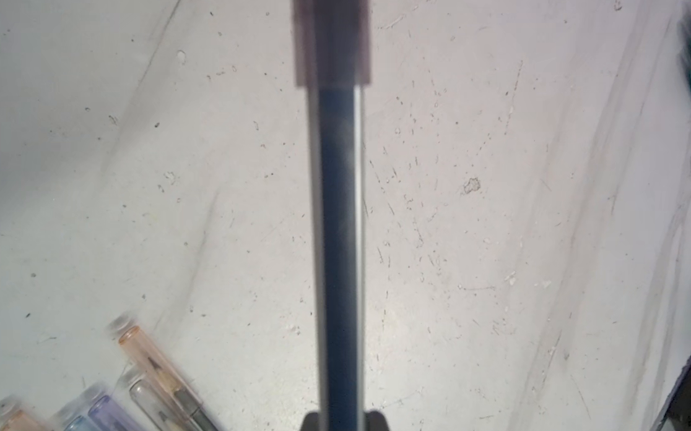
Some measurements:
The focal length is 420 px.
More than 640mm between the camera and the surface at 656,138?
Answer: no
how far away is the surface at 186,90 from the camera in this shot
(Unit: millimetres) Number only.
Answer: 199
What's the distance from my viewpoint to the surface at 516,129? (Unit: millimetres) Number only.
Answer: 299
Say whether the surface at 584,203 is located less than 200mm from the camera that shot this.
Answer: no
Which one is less deep in the scene, the surface at 467,384 or the surface at 292,328?
Answer: surface at 292,328
What's the depth to the surface at 246,38? (Unit: millimetres) Number only.
Answer: 211
Find the distance between the surface at 516,129 and the surface at 584,203. (Unit: millimetres) Number only.
Answer: 90
